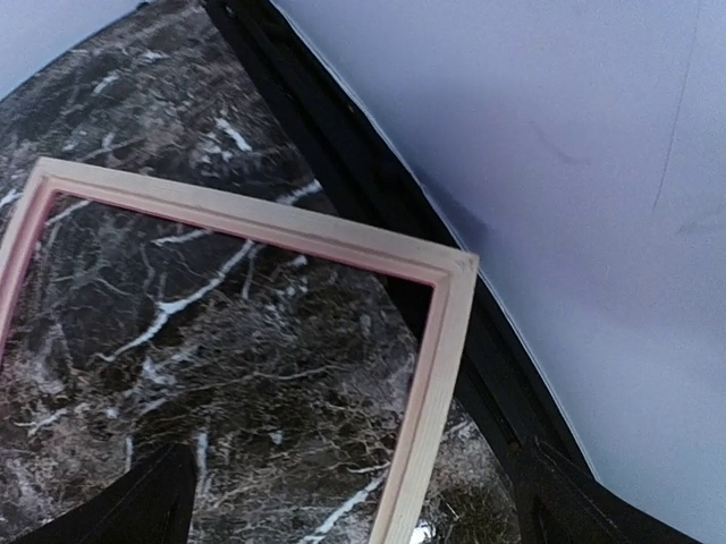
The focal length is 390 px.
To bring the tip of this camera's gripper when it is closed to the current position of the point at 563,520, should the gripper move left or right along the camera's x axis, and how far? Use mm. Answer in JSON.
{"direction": "right", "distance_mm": 48}

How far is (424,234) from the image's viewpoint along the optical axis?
0.877 ft

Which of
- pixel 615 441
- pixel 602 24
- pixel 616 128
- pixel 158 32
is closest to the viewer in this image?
pixel 602 24

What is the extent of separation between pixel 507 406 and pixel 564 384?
4.7 cm

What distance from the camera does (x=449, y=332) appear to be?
20.8cm

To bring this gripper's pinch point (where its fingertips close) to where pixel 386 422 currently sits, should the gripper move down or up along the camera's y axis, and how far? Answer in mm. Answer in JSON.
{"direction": "down", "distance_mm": 34}

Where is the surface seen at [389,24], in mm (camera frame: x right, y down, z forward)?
(23, -153, 205)

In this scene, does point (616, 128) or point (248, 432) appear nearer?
point (616, 128)

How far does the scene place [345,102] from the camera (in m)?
0.29

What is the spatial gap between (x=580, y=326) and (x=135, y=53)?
0.41m

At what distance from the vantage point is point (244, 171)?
249 mm

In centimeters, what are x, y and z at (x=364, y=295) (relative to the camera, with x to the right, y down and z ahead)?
(0.7, 1.3, 23.0)

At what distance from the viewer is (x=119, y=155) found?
0.25 metres

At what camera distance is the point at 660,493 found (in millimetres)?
160

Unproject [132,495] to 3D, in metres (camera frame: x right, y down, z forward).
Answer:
(-0.047, 0.047, 0.064)

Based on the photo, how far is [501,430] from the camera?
0.21 metres

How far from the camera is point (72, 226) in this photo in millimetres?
237

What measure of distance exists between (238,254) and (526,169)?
172mm

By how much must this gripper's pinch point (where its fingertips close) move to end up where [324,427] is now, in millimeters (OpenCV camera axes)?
(-16, 37, 117)

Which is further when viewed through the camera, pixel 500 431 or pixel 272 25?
pixel 272 25

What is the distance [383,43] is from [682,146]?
0.19 metres

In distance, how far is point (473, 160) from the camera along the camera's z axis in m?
0.21

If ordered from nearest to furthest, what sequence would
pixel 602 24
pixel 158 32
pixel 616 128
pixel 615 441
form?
1. pixel 602 24
2. pixel 616 128
3. pixel 615 441
4. pixel 158 32

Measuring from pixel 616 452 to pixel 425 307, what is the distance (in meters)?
0.16

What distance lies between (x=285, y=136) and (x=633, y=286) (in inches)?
9.03

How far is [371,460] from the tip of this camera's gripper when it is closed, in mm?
126

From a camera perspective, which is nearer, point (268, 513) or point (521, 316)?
point (268, 513)
